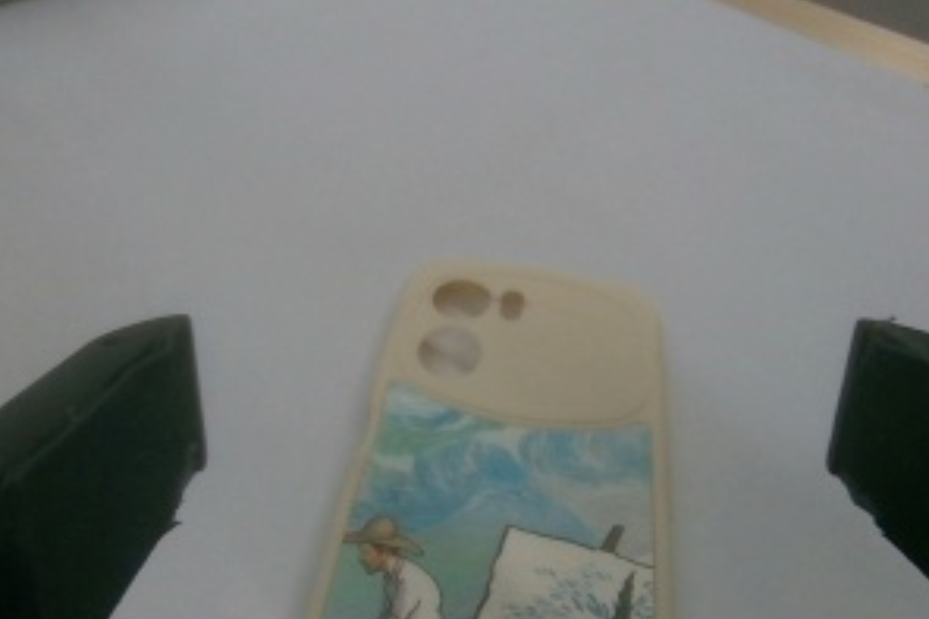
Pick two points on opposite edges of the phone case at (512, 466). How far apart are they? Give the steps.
True span ≈ 7.9 cm
Edge pixels: (353, 466), (666, 466)
Apparent span = 666 - 353 = 313 px
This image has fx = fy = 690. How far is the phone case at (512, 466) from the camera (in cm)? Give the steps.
Distance = focal length × true span / apparent span = 690 × 7.9 / 313 = 17.4 cm
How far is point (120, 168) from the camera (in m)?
0.265
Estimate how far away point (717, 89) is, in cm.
32.3
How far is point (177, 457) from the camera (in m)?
0.080
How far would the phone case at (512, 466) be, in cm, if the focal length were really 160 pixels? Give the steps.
Distance = focal length × true span / apparent span = 160 × 7.9 / 313 = 4.0 cm
